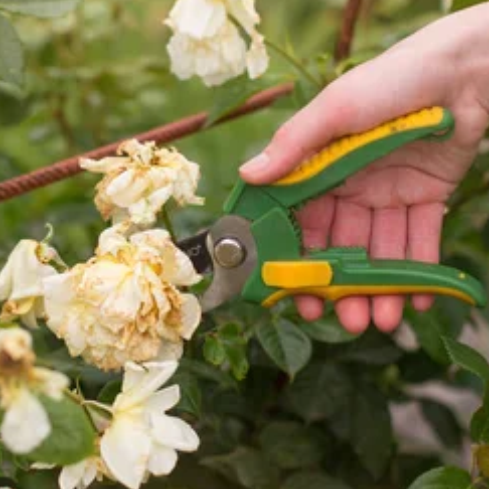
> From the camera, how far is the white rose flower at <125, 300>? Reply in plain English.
Around 92.5 centimetres.
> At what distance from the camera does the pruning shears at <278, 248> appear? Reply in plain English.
Estimated at 108.1 centimetres.
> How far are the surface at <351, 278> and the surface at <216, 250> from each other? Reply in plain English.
It's about 8.2 centimetres.
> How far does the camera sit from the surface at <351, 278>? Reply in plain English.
Close to 107.9 centimetres.
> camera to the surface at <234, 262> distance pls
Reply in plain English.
107.7 centimetres from the camera.
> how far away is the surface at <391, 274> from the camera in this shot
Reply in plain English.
Maybe 107.6 centimetres.
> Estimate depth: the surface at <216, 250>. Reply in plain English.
Approximately 107.4 centimetres.
